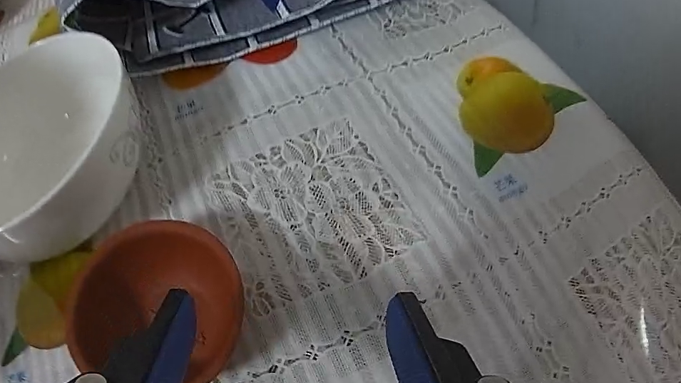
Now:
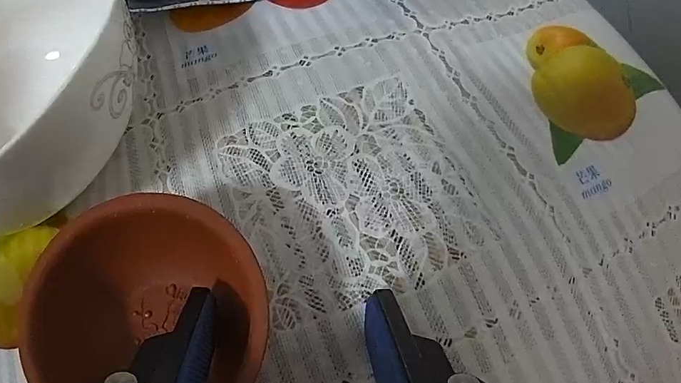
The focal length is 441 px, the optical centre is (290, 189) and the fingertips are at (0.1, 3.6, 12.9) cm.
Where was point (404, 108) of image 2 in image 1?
[350, 142]
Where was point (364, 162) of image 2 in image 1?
[319, 187]
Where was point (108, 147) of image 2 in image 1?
[123, 188]
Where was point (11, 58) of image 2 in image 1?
[37, 122]
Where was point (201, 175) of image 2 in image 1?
[195, 205]
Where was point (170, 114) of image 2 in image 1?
[168, 158]
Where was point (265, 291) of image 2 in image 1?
[243, 288]
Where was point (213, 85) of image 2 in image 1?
[201, 133]
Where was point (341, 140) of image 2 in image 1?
[301, 172]
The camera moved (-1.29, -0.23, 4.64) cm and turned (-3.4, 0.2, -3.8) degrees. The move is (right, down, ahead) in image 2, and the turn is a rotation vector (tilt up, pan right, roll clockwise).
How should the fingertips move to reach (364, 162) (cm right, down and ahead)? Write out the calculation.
Same point in image 1: (319, 187)
Lens distortion: small
With the camera's turn undone = (319, 187) rotated by (3.4, -0.2, 3.8) degrees = (318, 163)
Shift in x = 318 - 364 = -46 px
Pixels from centre = 318 - 290 = 28 px
Depth = (focal length × move right - pixels from centre × move ahead) / shift = (441 × (-1.29) - 28 × 4.64) / (-46) = (-568.89 - 129.92) / (-46) = -698.81 / (-46) = 15.2 cm
Right of the camera = (x - centre x) × depth / focal length = (364 - 290) × 15.2 / 441 = 2.6 cm
Down from the camera = (y - centre y) × depth / focal length = (162 - 189) × 15.2 / 441 = -0.9 cm
Offset = (right, down, depth) - fingertips = (2.6, -0.9, 15.2) - (0.1, 3.6, 12.9) = (2.5, -4.5, 2.3) cm
Between the fingers? no
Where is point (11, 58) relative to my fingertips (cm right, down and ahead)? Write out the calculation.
Same point in image 1: (37, 122)
Lens distortion: too large to triangulate
Depth ≈ 16.4 cm
Right of the camera ≈ -12.7 cm
Down from the camera ≈ -5.9 cm
Offset = (right, down, depth) - fingertips = (-12.7, -5.9, 16.4) - (0.1, 3.6, 12.9) = (-12.8, -9.5, 3.5) cm
Between the fingers? no
